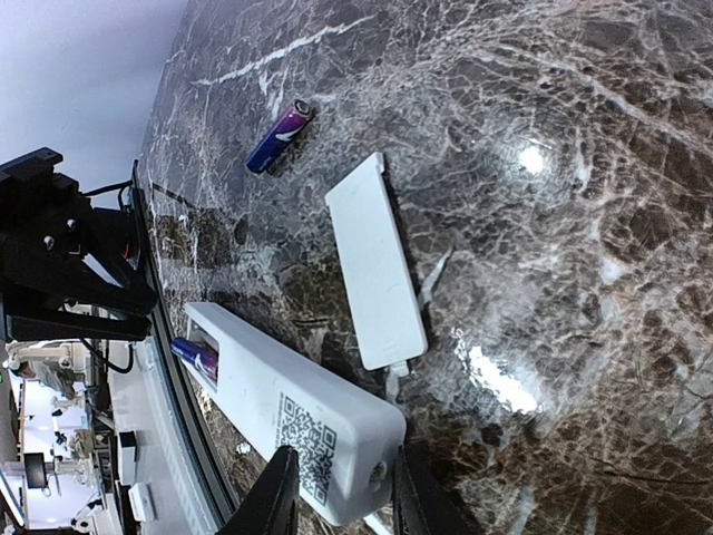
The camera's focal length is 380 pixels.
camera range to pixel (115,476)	24.7 inches.
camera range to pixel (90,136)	21.2 inches.
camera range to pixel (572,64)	2.7 inches.
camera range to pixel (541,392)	2.8 inches.
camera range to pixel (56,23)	15.6 inches.
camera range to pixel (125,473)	18.2 inches.
